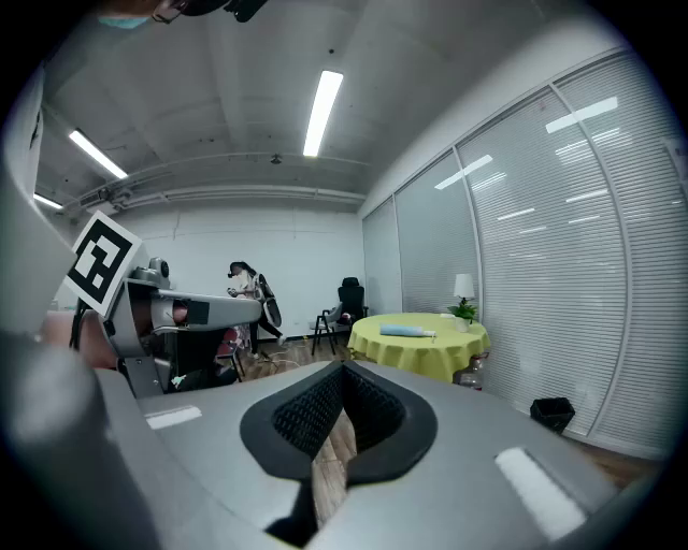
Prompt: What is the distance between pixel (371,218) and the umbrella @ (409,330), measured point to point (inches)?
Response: 96.0

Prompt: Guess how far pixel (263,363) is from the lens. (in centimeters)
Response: 195.1

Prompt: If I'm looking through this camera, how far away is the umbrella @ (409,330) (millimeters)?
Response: 917

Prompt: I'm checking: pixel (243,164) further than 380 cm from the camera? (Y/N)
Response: N.

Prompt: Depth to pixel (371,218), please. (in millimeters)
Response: 2903

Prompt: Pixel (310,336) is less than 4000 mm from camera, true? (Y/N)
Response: Y.

